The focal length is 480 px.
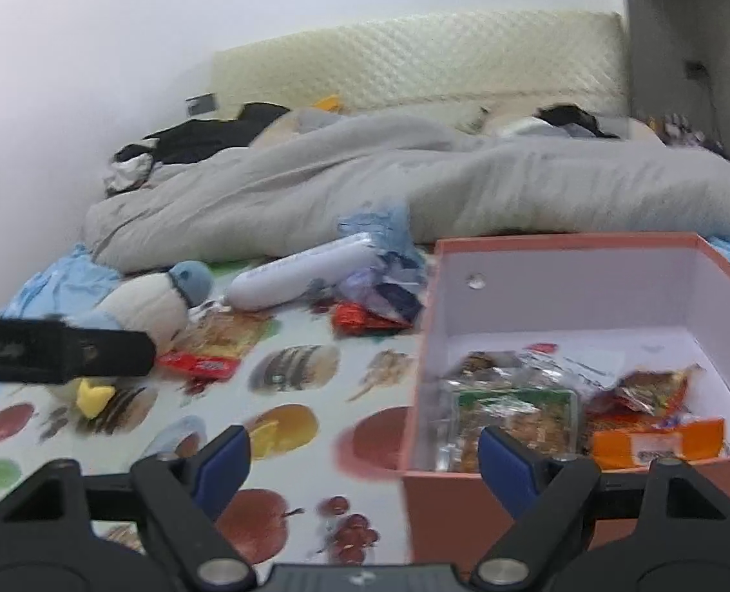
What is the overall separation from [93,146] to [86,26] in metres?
0.575

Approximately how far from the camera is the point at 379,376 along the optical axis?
0.496 meters

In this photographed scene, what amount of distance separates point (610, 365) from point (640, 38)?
1.876m

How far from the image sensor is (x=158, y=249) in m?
0.855

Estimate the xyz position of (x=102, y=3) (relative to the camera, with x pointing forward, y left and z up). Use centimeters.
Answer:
(168.1, 121.9, 139.3)

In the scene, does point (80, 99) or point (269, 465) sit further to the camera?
point (80, 99)

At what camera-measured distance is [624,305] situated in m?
0.486

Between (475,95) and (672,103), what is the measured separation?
0.900 metres

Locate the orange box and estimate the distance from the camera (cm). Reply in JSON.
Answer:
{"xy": [642, 446], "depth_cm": 26.3}

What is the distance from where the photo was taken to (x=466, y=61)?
5.782 ft

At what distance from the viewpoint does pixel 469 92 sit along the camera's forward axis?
5.940 ft

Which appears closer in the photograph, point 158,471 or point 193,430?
point 158,471

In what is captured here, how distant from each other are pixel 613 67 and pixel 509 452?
209.2 cm

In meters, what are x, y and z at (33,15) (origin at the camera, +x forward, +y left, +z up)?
(1.277, 1.277, 1.116)

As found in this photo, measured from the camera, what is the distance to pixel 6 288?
1.304 m

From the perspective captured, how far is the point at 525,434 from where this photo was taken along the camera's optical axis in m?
0.312

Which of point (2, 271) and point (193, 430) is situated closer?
point (193, 430)

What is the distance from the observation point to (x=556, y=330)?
51.8 centimetres
